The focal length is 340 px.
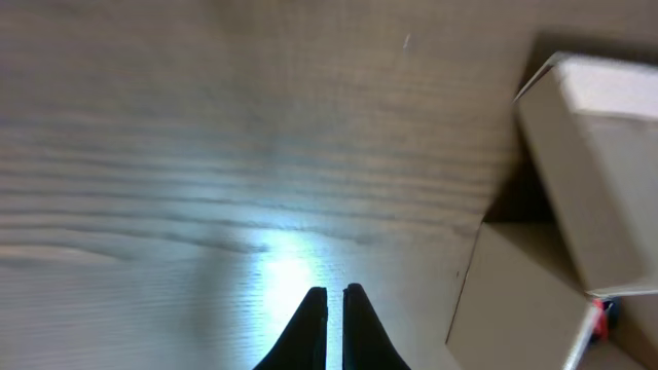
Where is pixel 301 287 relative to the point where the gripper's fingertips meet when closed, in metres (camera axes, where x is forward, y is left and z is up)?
(0.157, 0.021, -0.043)

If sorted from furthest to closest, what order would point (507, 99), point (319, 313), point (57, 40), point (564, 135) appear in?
point (507, 99) → point (564, 135) → point (57, 40) → point (319, 313)

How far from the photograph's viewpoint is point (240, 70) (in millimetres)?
188

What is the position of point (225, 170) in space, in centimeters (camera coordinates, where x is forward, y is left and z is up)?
(20.6, 6.5, 1.0)

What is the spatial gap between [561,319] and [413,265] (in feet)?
0.336

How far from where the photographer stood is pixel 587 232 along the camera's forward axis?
186 mm

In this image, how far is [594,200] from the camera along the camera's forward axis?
18.4 cm

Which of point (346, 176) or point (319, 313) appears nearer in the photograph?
point (319, 313)

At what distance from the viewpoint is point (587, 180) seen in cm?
18.9

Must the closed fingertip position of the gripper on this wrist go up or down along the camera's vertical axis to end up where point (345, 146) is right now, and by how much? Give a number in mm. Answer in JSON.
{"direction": "up", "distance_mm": 59}

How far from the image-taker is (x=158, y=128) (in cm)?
18.9

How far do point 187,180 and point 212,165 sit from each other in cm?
1.7

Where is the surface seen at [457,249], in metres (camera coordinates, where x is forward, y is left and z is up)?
(0.274, -0.103, -0.052)

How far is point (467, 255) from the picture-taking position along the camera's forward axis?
279mm

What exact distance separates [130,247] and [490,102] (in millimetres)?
259

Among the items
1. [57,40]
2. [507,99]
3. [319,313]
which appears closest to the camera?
[319,313]

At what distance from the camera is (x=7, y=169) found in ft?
0.586

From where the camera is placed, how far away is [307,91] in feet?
0.658

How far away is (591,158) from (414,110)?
10.4 centimetres

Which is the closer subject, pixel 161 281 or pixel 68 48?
pixel 68 48

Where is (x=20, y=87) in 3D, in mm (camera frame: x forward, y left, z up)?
(167, 157, 49)

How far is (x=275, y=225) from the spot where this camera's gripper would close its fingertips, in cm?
13.8

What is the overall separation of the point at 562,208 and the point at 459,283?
118 mm

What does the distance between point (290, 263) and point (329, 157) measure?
0.083 metres

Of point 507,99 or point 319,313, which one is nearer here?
point 319,313

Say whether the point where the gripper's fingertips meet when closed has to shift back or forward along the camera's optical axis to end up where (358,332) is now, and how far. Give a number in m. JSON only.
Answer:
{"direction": "back", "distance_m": 0.028}

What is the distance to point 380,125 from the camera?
21.9 cm
